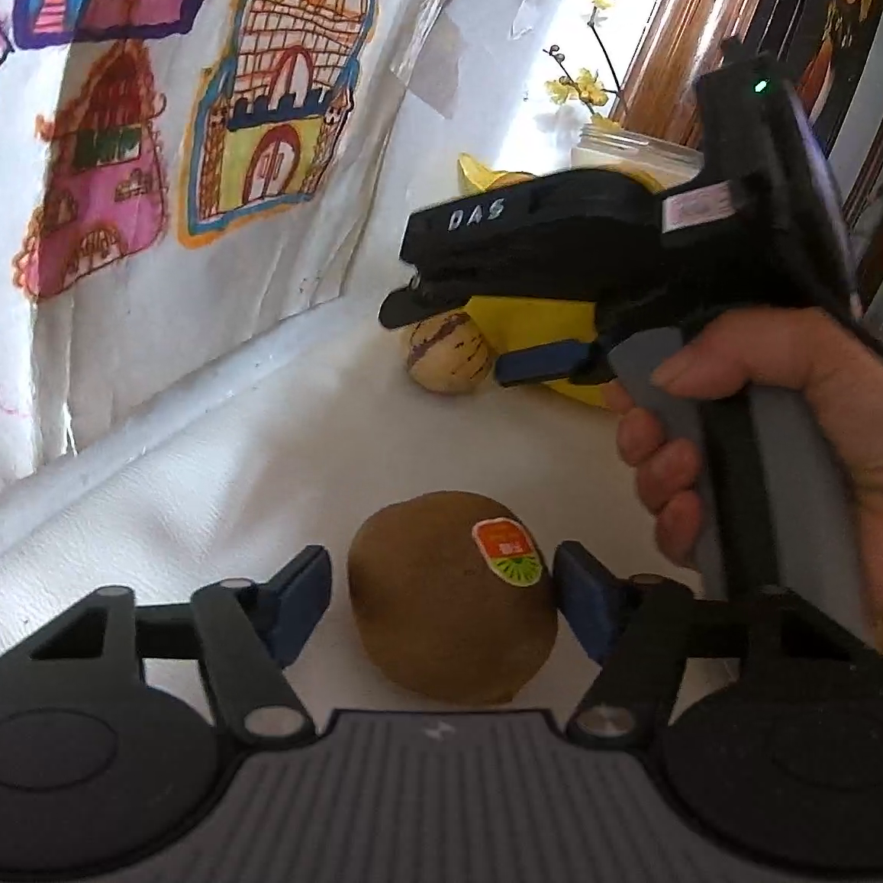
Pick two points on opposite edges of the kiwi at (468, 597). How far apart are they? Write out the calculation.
Real size ≈ 5.0 cm
Edge pixels: (356, 621), (550, 581)
Apparent size = sqrt((550 - 356)^2 + (621 - 581)^2) = 198 px
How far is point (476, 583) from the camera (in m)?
0.127
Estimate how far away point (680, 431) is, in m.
0.162
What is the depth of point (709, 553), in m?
0.145
